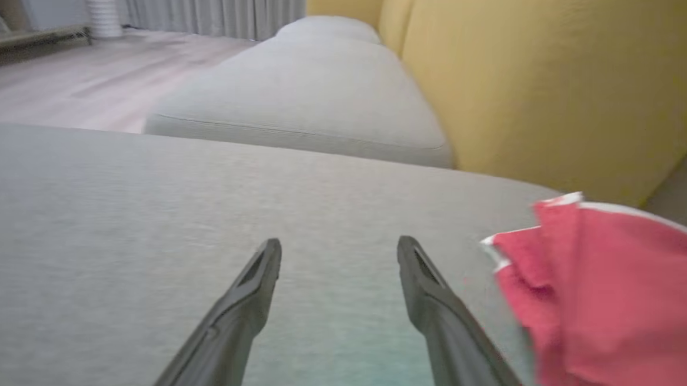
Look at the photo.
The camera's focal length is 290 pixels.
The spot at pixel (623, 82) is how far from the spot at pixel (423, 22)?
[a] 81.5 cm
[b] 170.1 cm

a

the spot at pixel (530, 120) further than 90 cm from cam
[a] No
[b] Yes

a

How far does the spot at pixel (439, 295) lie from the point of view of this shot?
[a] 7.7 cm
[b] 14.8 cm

a

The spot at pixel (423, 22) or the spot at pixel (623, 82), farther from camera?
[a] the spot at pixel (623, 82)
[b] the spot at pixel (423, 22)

b

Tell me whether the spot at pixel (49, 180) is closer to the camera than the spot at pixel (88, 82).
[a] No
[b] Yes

b

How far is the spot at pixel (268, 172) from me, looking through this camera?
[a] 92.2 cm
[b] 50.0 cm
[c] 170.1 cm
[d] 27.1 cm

d

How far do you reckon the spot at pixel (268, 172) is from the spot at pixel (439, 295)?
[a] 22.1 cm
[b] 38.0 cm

a

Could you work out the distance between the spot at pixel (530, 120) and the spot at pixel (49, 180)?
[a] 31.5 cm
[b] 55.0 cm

b

